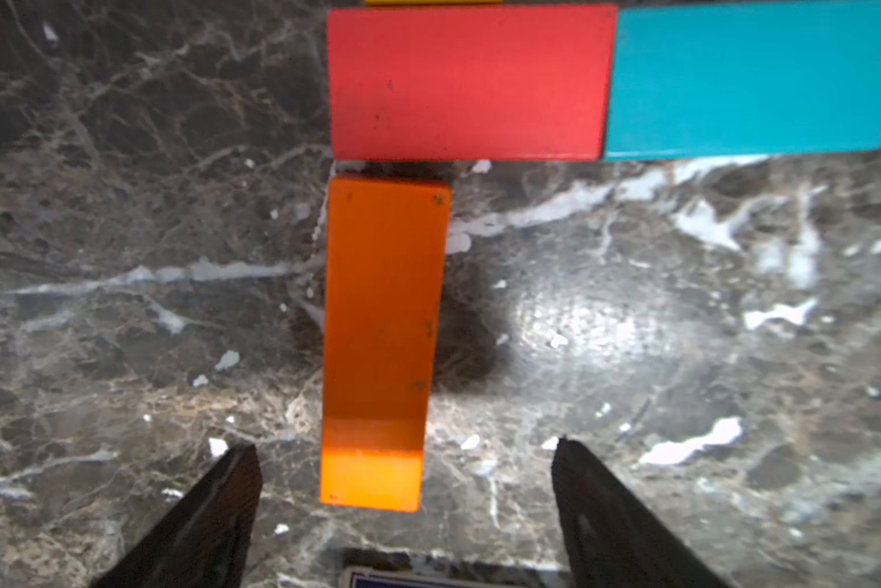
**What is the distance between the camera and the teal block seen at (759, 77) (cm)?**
8.0 cm

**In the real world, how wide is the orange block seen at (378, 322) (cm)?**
2.9 cm

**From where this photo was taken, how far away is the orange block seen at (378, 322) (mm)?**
98 mm

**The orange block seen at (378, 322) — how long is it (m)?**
0.089 m

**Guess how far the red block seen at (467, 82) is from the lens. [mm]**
83 mm

